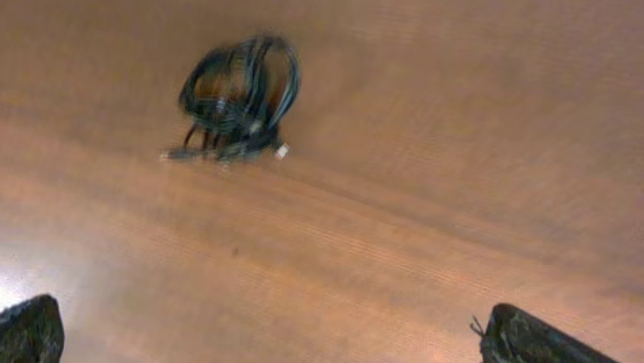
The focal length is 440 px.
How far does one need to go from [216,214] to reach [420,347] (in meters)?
0.201

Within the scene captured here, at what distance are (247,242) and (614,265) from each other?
283mm

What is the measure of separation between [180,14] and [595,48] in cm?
38.9

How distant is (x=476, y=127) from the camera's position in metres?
0.384

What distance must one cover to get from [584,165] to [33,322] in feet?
1.284

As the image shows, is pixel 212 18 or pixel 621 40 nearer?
pixel 621 40

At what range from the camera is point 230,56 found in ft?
1.392

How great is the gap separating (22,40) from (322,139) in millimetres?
373

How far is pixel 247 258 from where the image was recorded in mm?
383

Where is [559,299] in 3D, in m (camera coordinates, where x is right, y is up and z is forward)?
(0.175, -0.087, 0.350)

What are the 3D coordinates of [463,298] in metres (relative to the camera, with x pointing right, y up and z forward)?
(0.108, -0.090, 0.357)

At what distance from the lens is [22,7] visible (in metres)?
0.476

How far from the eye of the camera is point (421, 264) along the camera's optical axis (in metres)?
0.366

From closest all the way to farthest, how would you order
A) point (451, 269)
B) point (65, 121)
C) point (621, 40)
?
point (451, 269) < point (621, 40) < point (65, 121)

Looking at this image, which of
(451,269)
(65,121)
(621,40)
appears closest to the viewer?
(451,269)

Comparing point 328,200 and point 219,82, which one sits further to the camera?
point 219,82

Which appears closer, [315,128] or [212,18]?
[315,128]

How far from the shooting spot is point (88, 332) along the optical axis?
0.387 metres

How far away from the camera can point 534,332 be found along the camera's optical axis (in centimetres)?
8.4

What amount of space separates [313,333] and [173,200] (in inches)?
6.80

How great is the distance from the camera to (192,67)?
430mm

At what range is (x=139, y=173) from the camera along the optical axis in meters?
0.413

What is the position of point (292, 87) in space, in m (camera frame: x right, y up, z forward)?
(-0.026, 0.082, 0.383)
